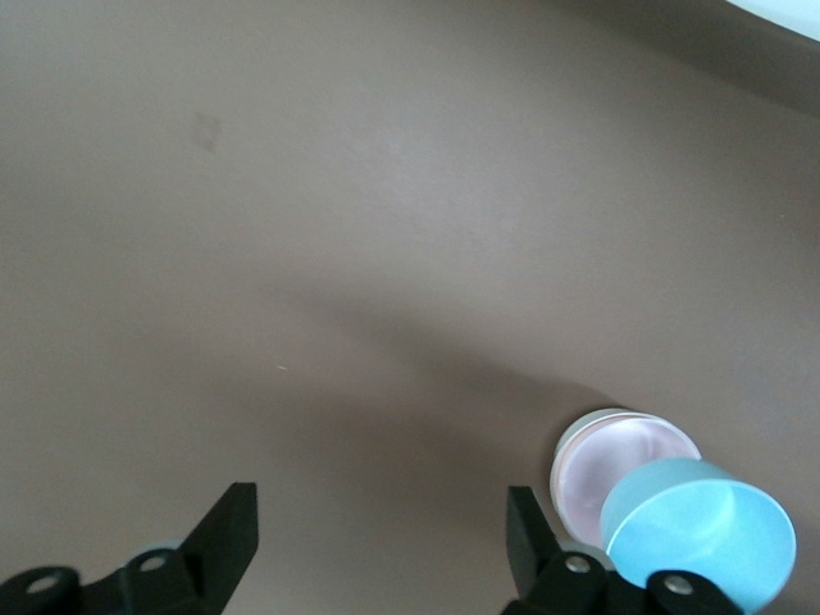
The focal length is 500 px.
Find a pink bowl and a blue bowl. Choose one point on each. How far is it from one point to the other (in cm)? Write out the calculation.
Pink bowl: pixel (622, 459), depth ≈ 42.2 cm
Blue bowl: pixel (698, 536), depth ≈ 33.2 cm
Gap in the image plane ≈ 3.0 cm
Depth gap = 42.2 - 33.2 = 9.0 cm
Distance = √(gap in the image plane² + depth gap²) = √(3.0² + 9.0²) = 9.5 cm
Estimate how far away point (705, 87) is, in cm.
39.5
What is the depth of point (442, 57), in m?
0.408
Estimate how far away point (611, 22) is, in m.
0.394
